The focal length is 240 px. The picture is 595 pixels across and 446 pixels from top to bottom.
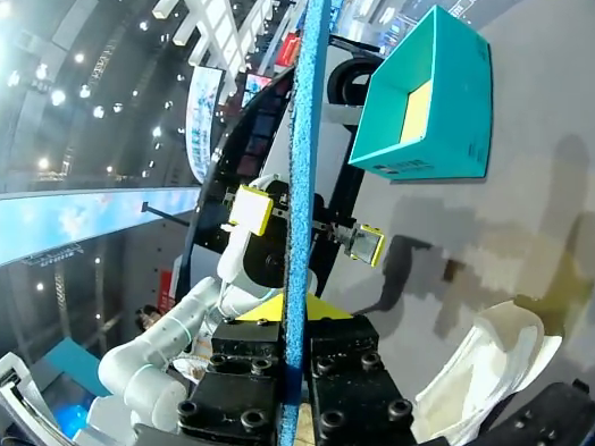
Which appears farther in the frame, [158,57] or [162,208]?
[162,208]

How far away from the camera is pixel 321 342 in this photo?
0.077 m

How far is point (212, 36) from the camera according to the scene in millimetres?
5434

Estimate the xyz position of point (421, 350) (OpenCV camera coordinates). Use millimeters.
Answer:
(207, 216, 324)

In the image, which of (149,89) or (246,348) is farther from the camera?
(149,89)

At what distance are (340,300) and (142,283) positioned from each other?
761.4cm

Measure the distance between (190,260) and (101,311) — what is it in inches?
227.54

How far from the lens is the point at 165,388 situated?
335mm

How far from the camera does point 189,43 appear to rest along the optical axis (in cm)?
501.2

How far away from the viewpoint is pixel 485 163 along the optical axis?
0.289 meters

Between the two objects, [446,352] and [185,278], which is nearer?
[446,352]

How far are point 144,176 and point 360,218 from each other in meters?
6.884

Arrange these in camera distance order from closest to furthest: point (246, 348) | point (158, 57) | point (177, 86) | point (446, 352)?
point (246, 348) < point (446, 352) < point (158, 57) < point (177, 86)

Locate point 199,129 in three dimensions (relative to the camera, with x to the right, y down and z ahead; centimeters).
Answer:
(-286.4, -268.0, 623.0)

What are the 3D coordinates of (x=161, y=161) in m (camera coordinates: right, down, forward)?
(-4.069, -1.788, 6.243)

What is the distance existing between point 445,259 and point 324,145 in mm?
2379

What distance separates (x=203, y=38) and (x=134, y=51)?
8.025 feet

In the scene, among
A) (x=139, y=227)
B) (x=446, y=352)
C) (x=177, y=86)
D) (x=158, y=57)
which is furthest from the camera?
(x=139, y=227)

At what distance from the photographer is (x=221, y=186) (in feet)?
8.490

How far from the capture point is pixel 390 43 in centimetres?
322.4

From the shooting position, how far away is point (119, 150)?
470.8cm

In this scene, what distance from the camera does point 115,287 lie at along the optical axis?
5589 millimetres

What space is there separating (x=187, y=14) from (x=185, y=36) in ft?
2.501
